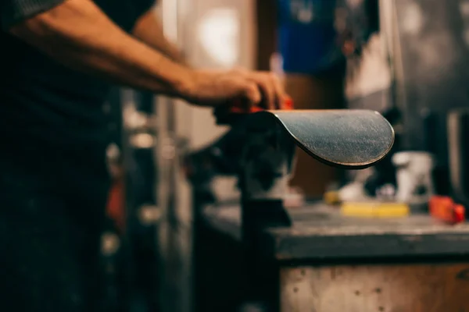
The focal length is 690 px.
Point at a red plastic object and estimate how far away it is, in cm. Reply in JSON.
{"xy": [446, 210], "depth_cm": 157.5}
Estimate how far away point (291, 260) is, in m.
1.347
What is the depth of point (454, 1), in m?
2.059
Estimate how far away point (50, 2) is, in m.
1.334
